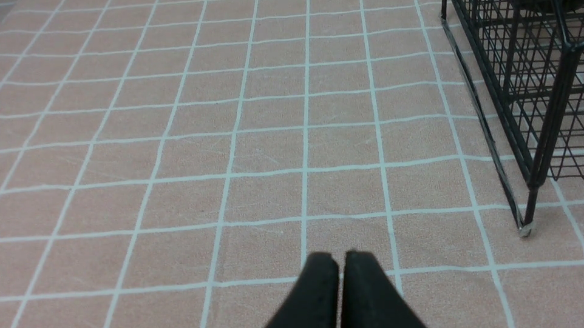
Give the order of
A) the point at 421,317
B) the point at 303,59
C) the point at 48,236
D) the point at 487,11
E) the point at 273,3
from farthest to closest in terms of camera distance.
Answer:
the point at 273,3 → the point at 303,59 → the point at 487,11 → the point at 48,236 → the point at 421,317

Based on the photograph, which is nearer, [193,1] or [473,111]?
[473,111]

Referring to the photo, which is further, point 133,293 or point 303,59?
point 303,59

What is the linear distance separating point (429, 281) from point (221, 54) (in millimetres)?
269

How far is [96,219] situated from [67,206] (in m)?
0.024

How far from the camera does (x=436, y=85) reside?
39.8cm

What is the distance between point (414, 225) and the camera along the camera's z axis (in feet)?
0.991

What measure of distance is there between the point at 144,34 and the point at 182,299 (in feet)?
0.944

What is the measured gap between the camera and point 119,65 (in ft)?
1.505

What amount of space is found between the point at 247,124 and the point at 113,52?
0.164 m

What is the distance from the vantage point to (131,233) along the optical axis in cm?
32.0

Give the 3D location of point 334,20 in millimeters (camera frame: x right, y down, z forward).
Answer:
(37, -127, 483)

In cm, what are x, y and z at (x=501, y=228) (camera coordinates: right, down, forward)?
(11.4, 3.6, 29.4)

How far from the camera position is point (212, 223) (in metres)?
0.320

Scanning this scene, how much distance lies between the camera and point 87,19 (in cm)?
52.5

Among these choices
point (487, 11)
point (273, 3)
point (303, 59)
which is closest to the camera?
point (487, 11)

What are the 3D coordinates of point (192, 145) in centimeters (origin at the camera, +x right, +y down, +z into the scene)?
(-6.7, -1.3, 37.4)

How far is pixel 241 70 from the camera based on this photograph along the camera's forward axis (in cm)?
43.8

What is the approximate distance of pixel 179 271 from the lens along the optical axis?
29.6 centimetres

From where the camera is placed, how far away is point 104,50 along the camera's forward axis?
0.479 meters

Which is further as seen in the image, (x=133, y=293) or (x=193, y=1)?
(x=193, y=1)

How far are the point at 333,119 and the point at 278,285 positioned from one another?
0.140 m

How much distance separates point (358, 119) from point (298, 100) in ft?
0.164
